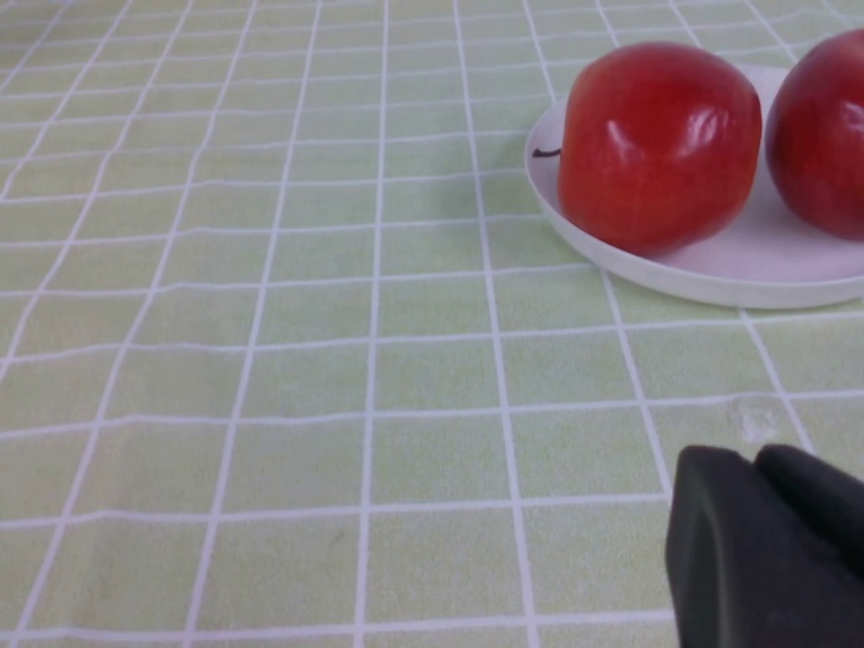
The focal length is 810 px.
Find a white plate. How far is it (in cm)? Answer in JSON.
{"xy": [770, 259], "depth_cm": 34.1}
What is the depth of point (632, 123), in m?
0.294
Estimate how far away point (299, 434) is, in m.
0.288
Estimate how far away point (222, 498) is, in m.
0.270
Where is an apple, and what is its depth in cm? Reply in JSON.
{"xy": [814, 124], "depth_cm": 31.5}
